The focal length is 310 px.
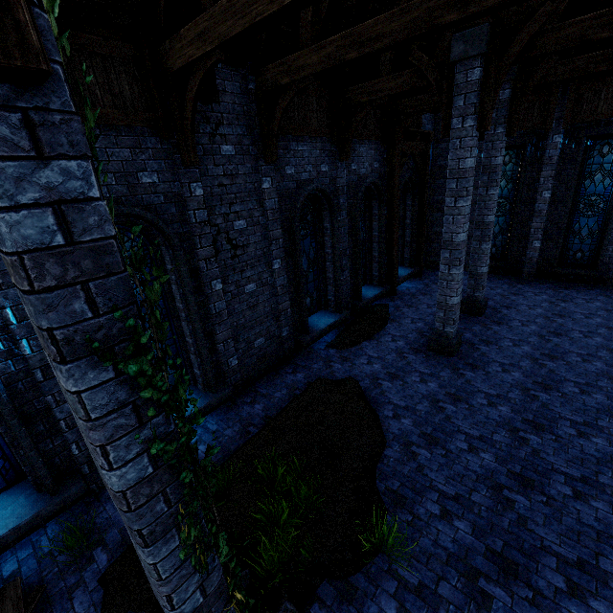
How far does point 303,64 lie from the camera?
558 centimetres

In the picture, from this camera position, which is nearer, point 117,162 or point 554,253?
point 117,162

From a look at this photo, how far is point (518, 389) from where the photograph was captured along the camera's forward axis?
7.06 meters

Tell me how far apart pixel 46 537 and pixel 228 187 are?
6856 mm

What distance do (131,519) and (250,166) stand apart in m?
6.55

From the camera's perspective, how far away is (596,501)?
4.64 meters

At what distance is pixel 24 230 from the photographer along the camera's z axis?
1419 millimetres

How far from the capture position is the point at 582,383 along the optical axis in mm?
7051

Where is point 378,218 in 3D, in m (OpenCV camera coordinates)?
(2.70, -3.27, 11.43)

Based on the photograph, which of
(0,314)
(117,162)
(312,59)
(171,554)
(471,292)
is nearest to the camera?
(171,554)

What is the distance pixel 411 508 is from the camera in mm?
4789

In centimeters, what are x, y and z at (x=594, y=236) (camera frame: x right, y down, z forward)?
(1121, -274, 1194)

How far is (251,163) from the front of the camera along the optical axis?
6.80m

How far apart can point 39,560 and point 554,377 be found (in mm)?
10462

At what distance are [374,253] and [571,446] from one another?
322 inches

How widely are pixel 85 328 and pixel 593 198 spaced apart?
1618 centimetres

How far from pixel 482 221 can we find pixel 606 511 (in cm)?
772

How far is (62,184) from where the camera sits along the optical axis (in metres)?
1.49

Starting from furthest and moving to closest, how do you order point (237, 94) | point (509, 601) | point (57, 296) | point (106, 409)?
point (237, 94), point (509, 601), point (106, 409), point (57, 296)

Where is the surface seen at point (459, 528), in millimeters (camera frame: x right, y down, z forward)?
(2225, 3230, 4465)

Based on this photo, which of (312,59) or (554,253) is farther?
(554,253)

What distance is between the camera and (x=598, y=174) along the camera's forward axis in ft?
37.1

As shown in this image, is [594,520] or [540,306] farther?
[540,306]
